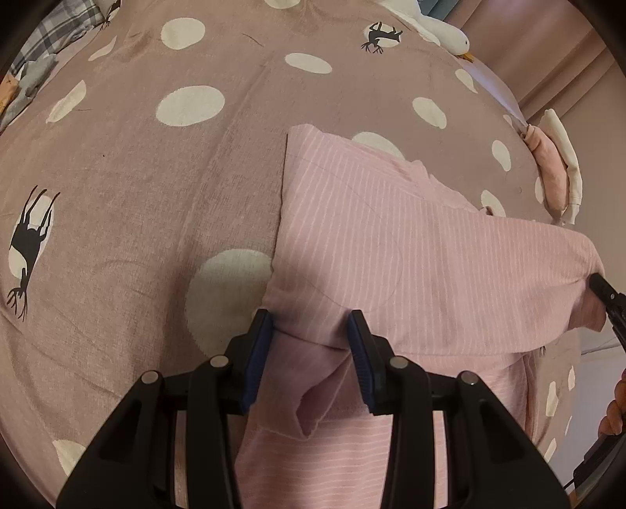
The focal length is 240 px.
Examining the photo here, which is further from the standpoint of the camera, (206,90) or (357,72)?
(357,72)

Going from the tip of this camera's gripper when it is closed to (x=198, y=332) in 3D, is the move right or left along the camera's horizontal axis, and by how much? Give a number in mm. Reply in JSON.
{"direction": "left", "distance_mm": 62}

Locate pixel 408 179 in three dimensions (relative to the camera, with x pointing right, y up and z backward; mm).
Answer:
(90, 74, -210)

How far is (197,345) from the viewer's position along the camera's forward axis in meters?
0.112

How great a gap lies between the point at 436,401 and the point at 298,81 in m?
0.304

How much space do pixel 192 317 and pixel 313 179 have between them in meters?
0.119

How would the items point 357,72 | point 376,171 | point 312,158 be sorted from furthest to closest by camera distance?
point 357,72 > point 376,171 > point 312,158

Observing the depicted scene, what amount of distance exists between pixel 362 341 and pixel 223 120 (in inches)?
7.75

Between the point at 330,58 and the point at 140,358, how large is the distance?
0.404 metres

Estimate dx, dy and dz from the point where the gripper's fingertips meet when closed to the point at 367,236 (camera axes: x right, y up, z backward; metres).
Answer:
(0.037, 0.049, -0.031)

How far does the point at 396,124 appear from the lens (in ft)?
0.829

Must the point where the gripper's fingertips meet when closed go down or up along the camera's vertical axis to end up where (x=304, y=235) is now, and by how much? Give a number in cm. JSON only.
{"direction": "up", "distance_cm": 4.7}

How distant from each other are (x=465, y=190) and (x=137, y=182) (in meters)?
0.342

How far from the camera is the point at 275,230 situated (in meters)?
0.151

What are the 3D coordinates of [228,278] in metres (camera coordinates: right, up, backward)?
(-0.049, -0.012, -0.131)

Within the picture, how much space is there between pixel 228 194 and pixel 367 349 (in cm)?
12.6

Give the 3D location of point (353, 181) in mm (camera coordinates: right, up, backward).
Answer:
(31, 58, -178)

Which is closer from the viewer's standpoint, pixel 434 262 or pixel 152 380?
pixel 152 380

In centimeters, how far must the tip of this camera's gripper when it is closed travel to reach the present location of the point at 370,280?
4.3

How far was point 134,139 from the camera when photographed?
0.139 metres

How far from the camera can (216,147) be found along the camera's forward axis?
0.160 m

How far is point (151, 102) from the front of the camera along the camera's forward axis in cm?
15.5

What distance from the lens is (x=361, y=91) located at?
0.842ft

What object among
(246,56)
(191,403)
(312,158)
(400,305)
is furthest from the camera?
(246,56)

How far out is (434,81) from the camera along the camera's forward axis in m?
0.301

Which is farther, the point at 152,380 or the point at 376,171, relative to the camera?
the point at 376,171

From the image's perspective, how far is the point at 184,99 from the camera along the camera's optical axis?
16.8cm
